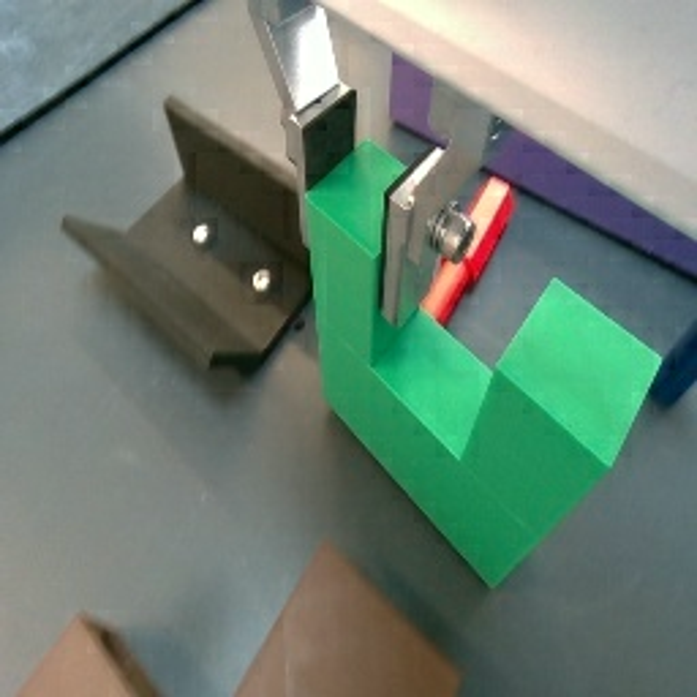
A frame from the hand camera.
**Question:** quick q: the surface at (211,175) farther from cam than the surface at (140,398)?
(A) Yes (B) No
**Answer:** A

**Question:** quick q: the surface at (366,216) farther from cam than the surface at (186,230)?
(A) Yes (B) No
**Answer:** B

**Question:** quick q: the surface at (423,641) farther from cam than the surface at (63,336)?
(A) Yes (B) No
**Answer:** B

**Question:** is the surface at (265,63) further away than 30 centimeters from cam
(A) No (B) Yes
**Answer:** B

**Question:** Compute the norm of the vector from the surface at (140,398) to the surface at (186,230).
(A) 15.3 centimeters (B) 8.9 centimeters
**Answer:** B

